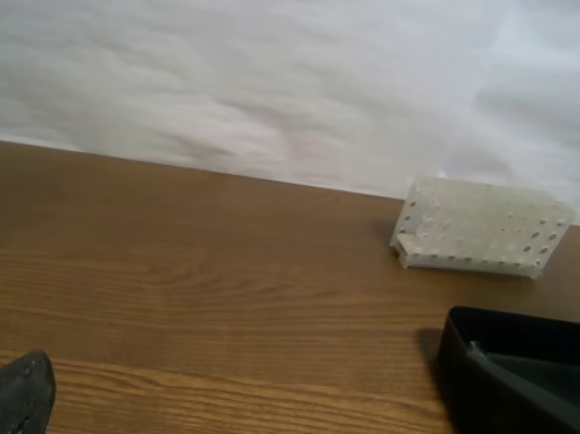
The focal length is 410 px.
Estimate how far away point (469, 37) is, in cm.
53.3
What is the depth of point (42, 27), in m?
0.546
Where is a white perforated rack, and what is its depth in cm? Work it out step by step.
Pixel: (482, 227)
Opposite edges: (398, 220), (564, 235)
Size in the image = √((564 - 398)² + (235 - 220)²) = 167 px
Actual size ≈ 18.6 cm
Distance = focal length · actual size / size in the image = 410 · 18.6 / 167 = 45.7 cm
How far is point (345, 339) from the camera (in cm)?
36.3
